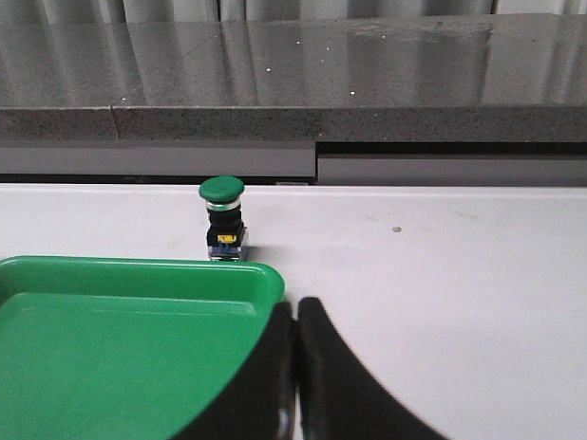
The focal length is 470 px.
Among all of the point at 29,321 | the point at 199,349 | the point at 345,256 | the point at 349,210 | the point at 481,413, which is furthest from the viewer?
the point at 349,210

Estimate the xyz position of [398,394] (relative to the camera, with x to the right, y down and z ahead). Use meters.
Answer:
(0.067, 0.111, 0.303)

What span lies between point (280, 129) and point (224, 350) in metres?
0.260

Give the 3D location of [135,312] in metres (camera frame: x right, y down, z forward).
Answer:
(-0.126, 0.074, 0.377)

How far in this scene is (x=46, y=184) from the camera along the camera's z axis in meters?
0.583

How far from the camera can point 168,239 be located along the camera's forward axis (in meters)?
0.467

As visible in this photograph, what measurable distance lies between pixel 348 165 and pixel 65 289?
1.047 ft

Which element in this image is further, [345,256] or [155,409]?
[345,256]

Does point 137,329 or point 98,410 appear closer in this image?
point 98,410

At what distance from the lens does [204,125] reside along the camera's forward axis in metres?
0.516

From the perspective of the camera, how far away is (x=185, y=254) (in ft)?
1.456

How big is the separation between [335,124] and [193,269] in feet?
0.740

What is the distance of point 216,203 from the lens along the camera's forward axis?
38.5cm

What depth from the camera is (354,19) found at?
1.054 metres

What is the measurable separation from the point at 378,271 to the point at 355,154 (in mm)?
183

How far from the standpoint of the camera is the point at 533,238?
1.461ft

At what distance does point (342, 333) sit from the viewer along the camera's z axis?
0.349 m

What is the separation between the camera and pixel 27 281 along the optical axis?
0.398 m

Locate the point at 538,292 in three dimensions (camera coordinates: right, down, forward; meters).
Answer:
(0.196, 0.058, 0.381)

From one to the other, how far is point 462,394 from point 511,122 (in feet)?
0.977

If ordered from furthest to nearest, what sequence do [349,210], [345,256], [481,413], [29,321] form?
1. [349,210]
2. [345,256]
3. [29,321]
4. [481,413]

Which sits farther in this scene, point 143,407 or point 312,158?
point 312,158

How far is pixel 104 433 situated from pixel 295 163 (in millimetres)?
348
